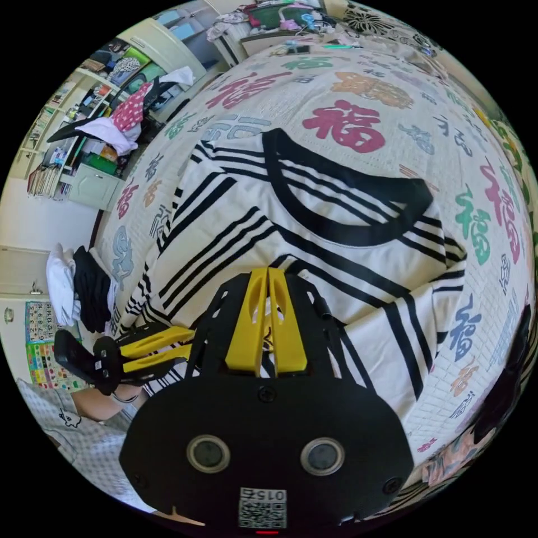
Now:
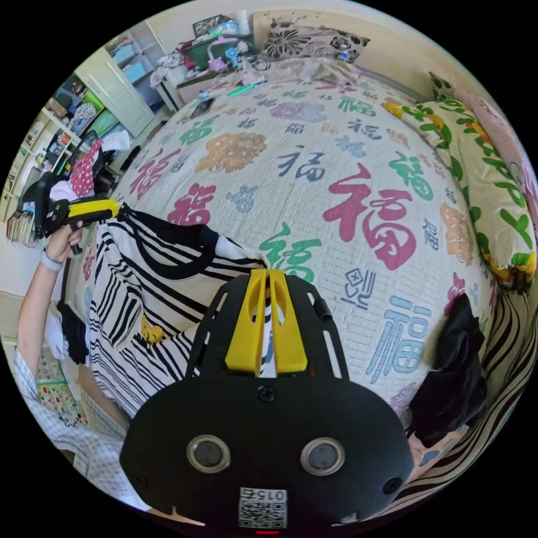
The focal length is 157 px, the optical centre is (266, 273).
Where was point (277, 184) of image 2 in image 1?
[446, 141]
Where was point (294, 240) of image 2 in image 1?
[477, 206]
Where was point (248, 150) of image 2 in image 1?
[397, 95]
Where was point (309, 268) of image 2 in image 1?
[488, 240]
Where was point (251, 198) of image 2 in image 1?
[430, 143]
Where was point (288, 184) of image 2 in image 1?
[454, 147]
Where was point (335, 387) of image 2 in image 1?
on the gripper
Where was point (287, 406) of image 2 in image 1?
on the gripper
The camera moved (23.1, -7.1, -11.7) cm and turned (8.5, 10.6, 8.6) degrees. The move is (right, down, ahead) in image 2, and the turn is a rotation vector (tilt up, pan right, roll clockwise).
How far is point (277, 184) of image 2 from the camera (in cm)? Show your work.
Match in image 1: (446, 141)
Lens distortion: too large to triangulate
Depth by eye ≈ 29.5 cm
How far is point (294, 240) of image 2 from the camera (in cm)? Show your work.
Match in image 1: (477, 206)
Lens distortion: too large to triangulate
Depth by eye ≈ 26.9 cm
